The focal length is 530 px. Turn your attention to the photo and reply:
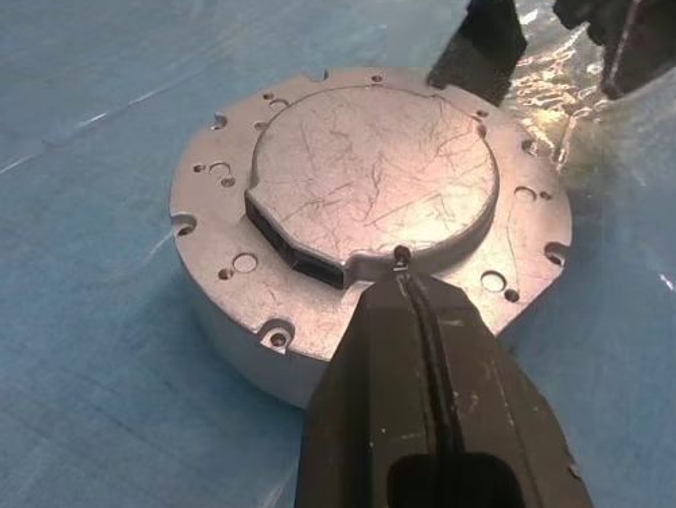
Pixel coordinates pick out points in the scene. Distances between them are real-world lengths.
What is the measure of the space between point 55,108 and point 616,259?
224mm

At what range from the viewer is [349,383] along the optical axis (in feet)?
0.225

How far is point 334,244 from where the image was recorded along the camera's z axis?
0.108 meters

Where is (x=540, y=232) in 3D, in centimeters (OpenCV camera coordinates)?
(4.8, -0.5, 12.4)

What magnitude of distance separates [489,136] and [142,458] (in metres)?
0.117

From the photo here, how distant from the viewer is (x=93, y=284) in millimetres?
152

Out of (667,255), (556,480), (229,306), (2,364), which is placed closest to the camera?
(556,480)

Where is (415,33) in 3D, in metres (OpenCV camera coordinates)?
(0.044, -0.123, 0.291)

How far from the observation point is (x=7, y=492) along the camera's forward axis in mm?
112

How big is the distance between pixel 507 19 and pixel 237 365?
15.3cm

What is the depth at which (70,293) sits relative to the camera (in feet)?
0.493

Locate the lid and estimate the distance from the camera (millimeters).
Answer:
[372,186], 119 millimeters

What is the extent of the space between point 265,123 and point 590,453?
11.7 cm

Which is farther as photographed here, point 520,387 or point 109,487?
point 109,487

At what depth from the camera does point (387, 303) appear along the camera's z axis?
81mm

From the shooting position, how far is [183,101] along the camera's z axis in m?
0.225

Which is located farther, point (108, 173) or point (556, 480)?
point (108, 173)

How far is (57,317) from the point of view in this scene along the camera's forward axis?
0.144 meters
